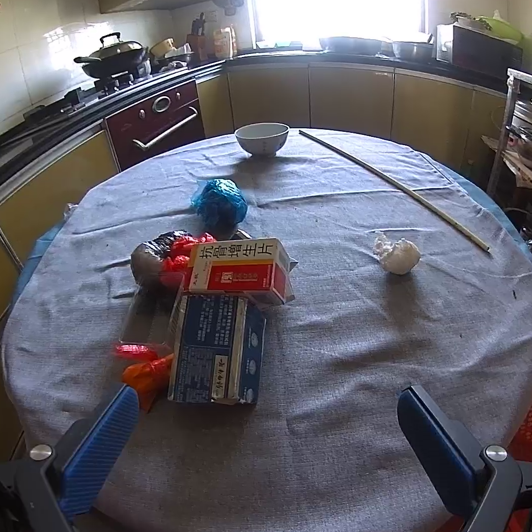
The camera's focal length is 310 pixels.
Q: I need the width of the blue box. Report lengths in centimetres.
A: 7.5
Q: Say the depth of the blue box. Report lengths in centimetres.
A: 24.8
